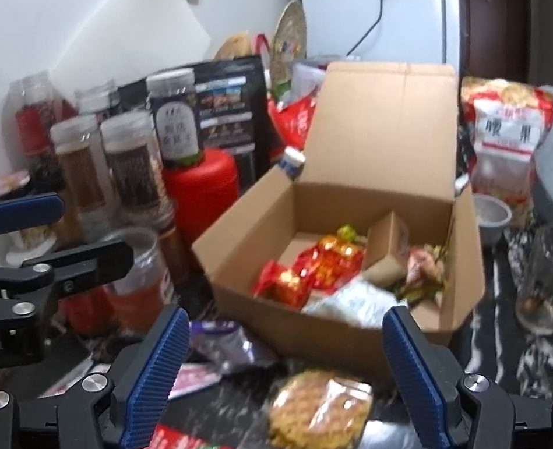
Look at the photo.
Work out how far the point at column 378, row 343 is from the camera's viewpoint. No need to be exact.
11 in
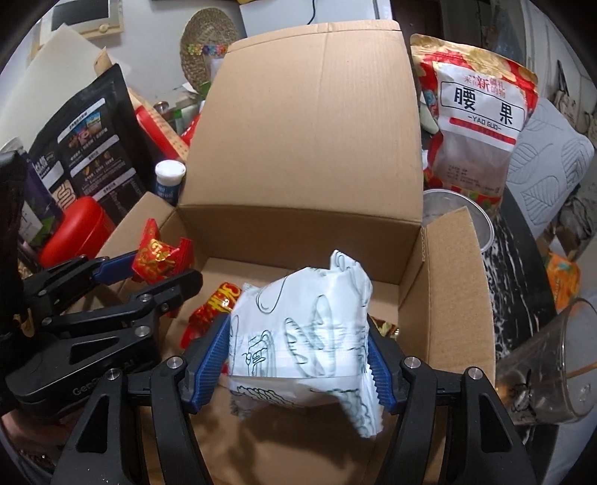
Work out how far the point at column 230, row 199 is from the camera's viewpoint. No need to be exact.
8 in
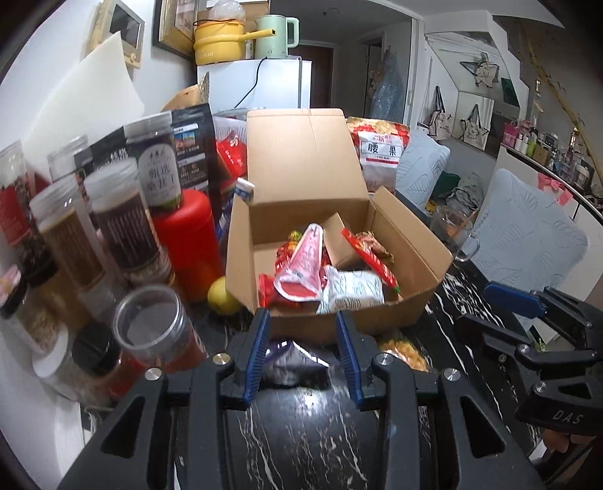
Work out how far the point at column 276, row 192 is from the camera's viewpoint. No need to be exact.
16 in
